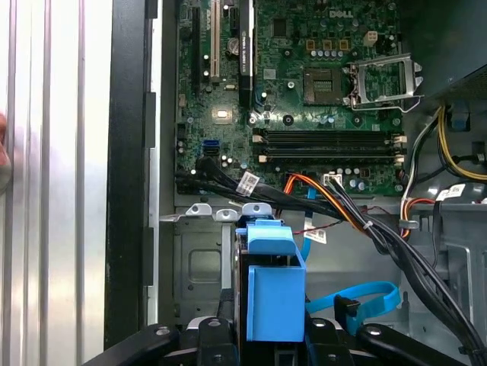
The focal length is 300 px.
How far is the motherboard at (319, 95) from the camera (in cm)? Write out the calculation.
Real span ≈ 23.5 cm
Edges: (178, 92), (404, 98)
Span in pixels = sqrt((404 - 178)^2 + (98 - 92)^2) = 226 px
Distance = focal length * real span / span in pixels = 300 * 23.5 / 226 = 31.2 cm
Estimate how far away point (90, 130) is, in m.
0.342
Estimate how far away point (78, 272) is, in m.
0.331
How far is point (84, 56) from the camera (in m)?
0.348
